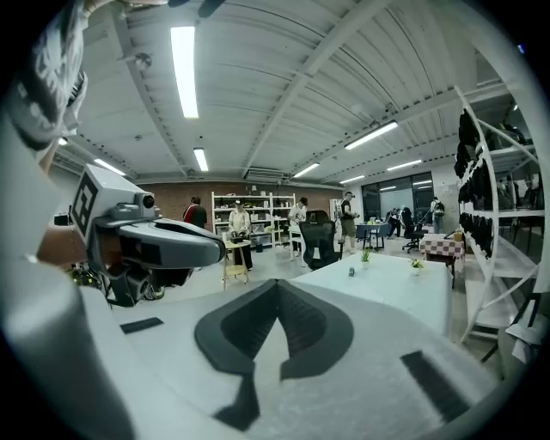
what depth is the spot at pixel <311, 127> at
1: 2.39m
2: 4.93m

1

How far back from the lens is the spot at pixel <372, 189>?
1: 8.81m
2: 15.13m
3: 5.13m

3

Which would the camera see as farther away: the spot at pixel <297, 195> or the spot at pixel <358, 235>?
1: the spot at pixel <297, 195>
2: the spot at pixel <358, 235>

1

